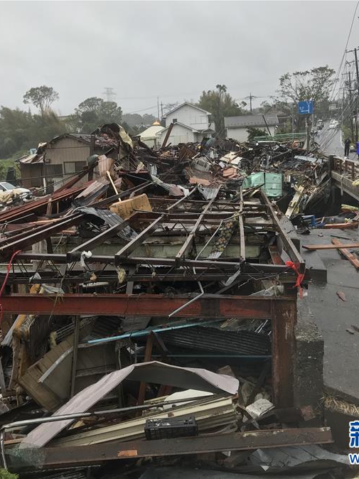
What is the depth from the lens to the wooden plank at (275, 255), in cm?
651.6
